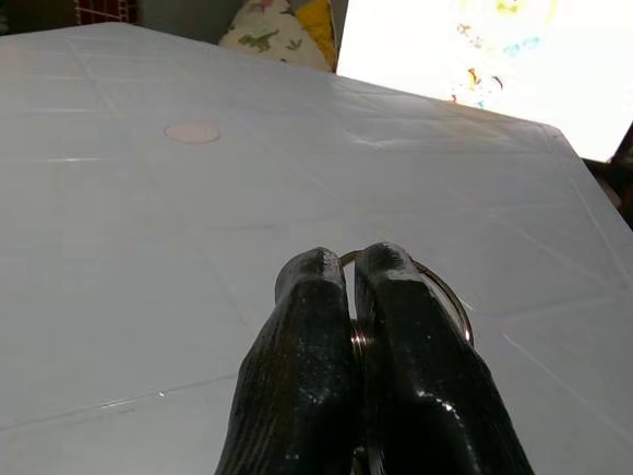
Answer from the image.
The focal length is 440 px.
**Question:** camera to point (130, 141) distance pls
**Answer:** 36 centimeters.

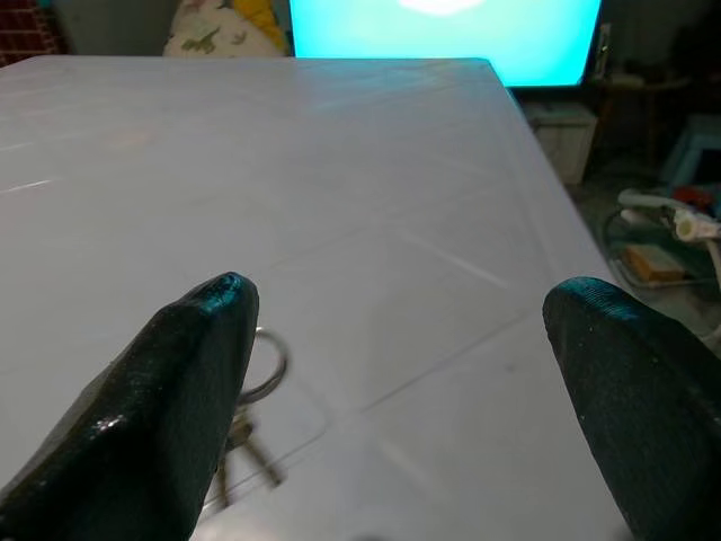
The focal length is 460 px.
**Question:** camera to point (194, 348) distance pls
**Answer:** 7 centimeters.

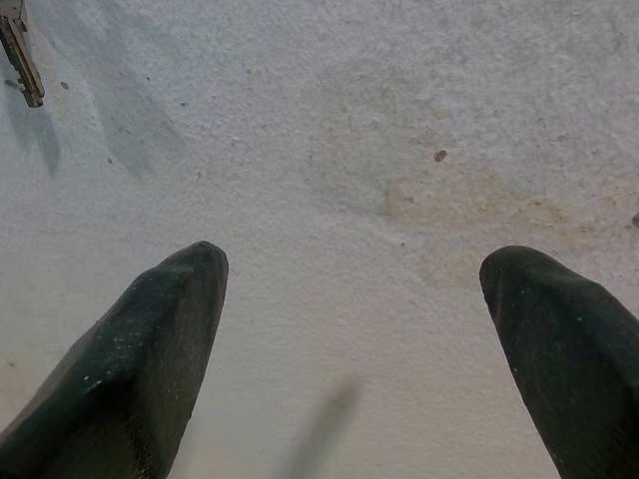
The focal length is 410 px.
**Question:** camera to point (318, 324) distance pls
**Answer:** 19 centimeters.

